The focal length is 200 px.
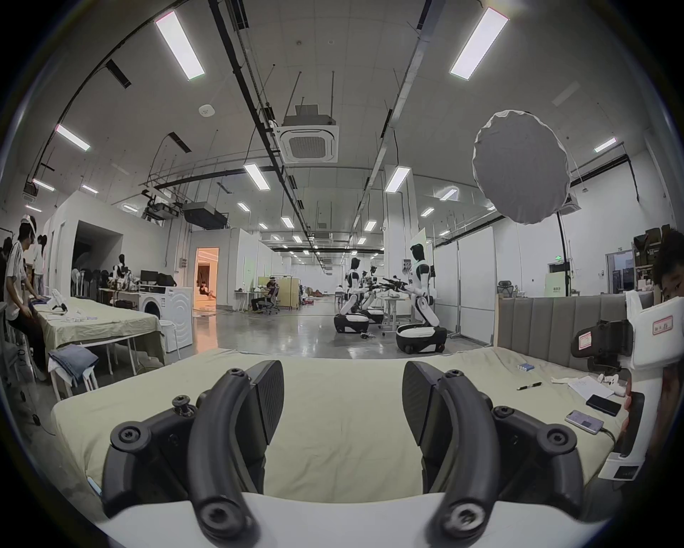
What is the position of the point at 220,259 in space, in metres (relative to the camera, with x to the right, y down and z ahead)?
(-4.542, -0.587, 6.662)

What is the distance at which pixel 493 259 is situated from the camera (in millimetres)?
2395

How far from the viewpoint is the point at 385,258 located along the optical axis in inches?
259.11

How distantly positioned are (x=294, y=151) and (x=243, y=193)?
586.1 centimetres

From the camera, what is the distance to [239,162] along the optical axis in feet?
17.731

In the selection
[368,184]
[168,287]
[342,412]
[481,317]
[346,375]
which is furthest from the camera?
[368,184]

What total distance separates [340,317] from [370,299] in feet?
5.153

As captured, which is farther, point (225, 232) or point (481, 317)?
point (225, 232)

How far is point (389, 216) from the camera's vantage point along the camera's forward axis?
6.561 metres

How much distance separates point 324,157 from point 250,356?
3.504 meters

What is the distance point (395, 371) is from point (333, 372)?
312mm

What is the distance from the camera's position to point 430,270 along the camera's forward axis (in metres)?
2.701

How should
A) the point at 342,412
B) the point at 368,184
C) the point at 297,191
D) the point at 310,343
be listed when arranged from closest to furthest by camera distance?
the point at 342,412, the point at 310,343, the point at 368,184, the point at 297,191

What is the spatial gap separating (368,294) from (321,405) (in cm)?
491.7

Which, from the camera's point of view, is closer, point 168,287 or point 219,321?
point 168,287

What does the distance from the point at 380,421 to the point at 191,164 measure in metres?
8.263

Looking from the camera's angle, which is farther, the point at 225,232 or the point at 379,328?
the point at 225,232

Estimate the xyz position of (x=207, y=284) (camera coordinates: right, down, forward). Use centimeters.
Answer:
(-522.5, 35.5, 671.6)

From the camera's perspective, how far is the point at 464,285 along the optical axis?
125.64 inches

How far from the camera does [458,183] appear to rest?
6.839 m

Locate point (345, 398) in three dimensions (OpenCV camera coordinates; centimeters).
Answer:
(1.0, 46.1, 66.9)

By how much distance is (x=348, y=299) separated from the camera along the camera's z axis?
4.315 meters

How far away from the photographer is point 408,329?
2.765 meters
